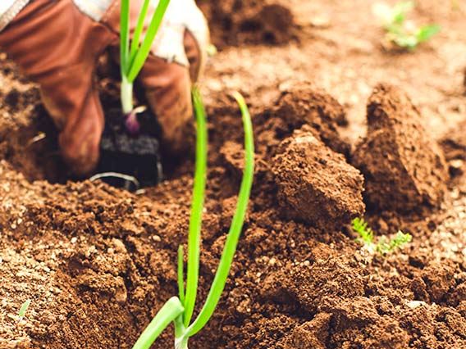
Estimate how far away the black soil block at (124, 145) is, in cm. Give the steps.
Edges: (117, 108), (117, 187)
Physical size ≈ 5.1 cm
Apparent size = 187 - 108 = 79 px
Focal length ≈ 960 px
Distance = focal length × physical size / apparent size = 960 × 5.1 / 79 = 62.0 cm
